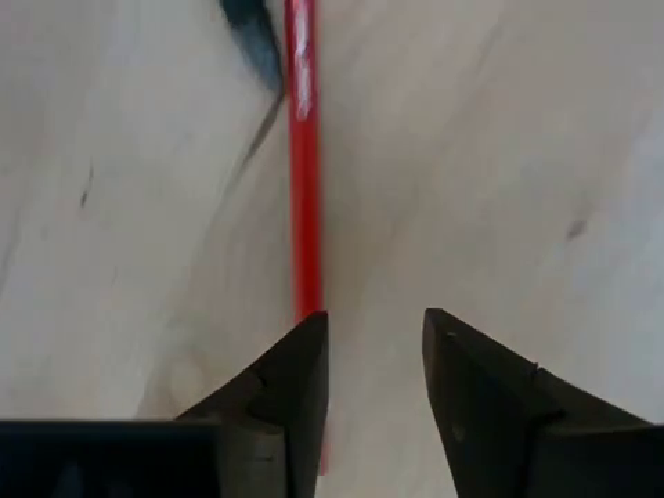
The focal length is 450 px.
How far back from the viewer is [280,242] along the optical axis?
118 mm

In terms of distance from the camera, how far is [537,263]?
123 millimetres

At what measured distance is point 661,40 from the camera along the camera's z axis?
11.2 cm

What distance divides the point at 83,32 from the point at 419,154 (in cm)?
8.7

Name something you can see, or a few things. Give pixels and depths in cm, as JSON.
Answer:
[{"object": "red pencil", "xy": [302, 152], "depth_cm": 11.2}]

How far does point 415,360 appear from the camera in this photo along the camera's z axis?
0.13 metres

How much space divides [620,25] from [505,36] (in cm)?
2.8

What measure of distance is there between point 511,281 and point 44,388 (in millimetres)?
134

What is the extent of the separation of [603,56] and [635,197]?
37 millimetres

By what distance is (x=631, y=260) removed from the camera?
123 mm

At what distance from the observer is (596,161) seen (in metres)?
0.12

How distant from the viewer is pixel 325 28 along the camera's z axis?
0.354 ft

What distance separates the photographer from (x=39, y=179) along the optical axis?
11.3cm

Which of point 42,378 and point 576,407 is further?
point 42,378

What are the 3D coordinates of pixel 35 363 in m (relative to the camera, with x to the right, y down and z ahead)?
(-0.083, 0.032, 0.123)

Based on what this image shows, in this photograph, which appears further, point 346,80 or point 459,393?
point 346,80

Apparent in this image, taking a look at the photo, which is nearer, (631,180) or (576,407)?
(576,407)

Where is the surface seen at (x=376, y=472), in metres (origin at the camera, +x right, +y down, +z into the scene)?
(0.013, 0.067, 0.134)
